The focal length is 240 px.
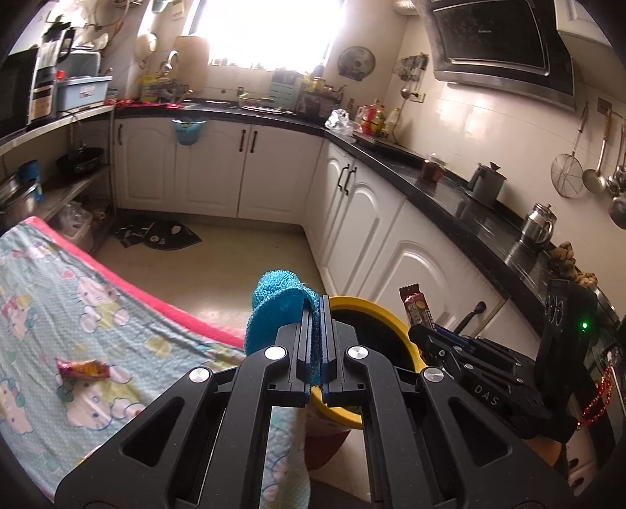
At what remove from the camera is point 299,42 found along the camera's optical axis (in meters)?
1.337

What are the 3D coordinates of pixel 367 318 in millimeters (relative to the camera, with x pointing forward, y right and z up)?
(491, 118, -148)

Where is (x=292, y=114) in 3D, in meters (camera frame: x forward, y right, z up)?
(1.441, -0.139, 0.906)

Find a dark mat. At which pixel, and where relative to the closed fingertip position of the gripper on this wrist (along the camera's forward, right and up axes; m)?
(157,235), offset (1.079, -0.918, 0.116)

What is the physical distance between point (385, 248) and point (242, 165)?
37.47 inches

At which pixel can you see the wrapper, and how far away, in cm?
[417, 307], 20.1 cm

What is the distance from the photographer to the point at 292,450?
0.199m

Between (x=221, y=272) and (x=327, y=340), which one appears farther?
(x=221, y=272)

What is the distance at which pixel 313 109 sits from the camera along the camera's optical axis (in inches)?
60.33

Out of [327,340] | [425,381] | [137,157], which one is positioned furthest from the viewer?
[137,157]

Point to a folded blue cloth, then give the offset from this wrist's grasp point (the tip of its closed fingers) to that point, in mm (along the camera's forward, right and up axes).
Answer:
[274,309], offset (-22, -17, 7)

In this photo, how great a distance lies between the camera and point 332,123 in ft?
4.192

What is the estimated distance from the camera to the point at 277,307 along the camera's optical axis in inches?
4.27

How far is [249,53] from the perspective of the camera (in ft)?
4.280

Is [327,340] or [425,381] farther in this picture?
[327,340]

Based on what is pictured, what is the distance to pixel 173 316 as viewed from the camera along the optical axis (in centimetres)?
28.9

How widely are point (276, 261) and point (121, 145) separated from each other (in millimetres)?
1186

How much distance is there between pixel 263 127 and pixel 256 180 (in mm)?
317

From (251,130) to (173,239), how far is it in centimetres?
76.0

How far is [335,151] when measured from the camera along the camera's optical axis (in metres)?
1.123
